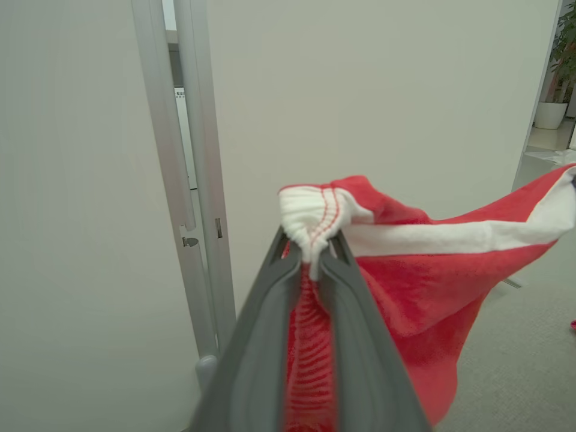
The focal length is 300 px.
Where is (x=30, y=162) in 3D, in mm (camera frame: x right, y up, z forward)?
(-282, 59, 322)

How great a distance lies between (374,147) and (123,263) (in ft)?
1.515

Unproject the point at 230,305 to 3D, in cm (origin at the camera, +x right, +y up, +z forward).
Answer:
(-10.0, -15.7, 52.6)

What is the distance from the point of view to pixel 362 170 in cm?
55.8

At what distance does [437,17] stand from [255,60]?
15.06 inches

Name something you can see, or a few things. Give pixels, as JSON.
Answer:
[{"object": "garment", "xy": [426, 288]}]

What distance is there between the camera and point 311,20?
0.409 meters

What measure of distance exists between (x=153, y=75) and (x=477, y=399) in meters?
0.526

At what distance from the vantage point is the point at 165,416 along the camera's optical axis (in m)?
0.538

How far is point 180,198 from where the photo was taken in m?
0.418

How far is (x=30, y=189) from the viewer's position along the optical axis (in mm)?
330

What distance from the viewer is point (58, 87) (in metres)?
0.309

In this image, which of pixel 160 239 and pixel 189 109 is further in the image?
pixel 160 239

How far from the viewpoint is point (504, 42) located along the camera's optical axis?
0.642 metres

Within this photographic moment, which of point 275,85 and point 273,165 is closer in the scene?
point 275,85

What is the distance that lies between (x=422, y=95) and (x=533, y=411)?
1.744 feet

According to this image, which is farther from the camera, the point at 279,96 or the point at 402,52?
the point at 402,52

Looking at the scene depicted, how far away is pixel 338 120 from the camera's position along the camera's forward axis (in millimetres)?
494
